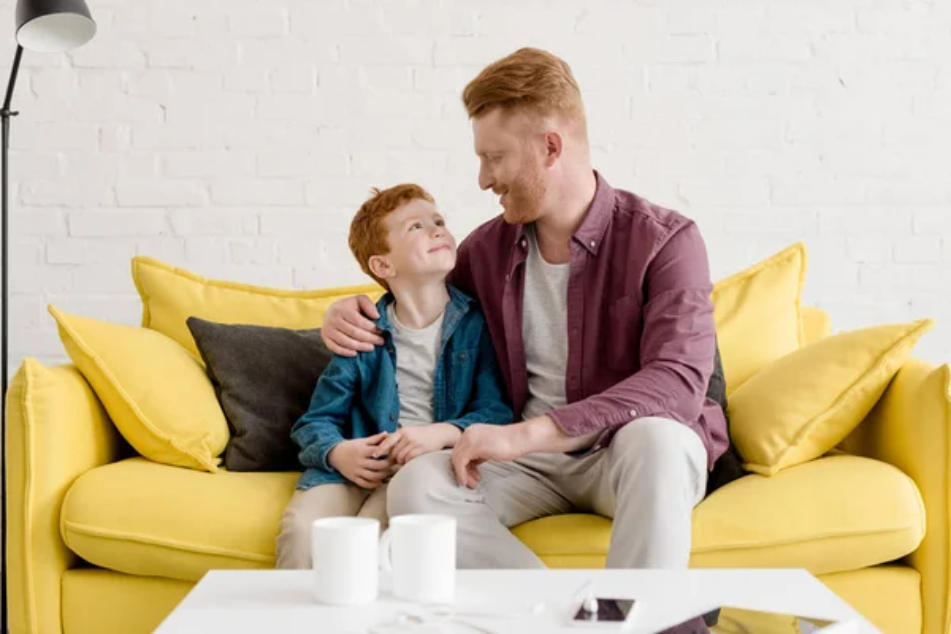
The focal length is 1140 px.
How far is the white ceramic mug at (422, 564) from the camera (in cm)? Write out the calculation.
Opposite edges: (418, 514), (418, 602)
Actual span ≈ 10.2 cm
Apparent span = 602 - 514 = 88 px
Distance = focal length · actual span / apparent span = 1140 · 10.2 / 88 = 132.1 cm
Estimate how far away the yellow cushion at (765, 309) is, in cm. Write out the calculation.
Opposite edges: (800, 242), (727, 394)
Actual span ≈ 38.5 cm
Apparent span = √((800 - 727)² + (394 - 242)²) = 169 px
Distance = focal length · actual span / apparent span = 1140 · 38.5 / 169 = 259.7 cm
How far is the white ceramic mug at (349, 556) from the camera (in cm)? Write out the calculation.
Opposite edges: (345, 517), (345, 605)
Actual span ≈ 10.2 cm
Apparent span = 605 - 517 = 88 px
Distance = focal length · actual span / apparent span = 1140 · 10.2 / 88 = 132.1 cm
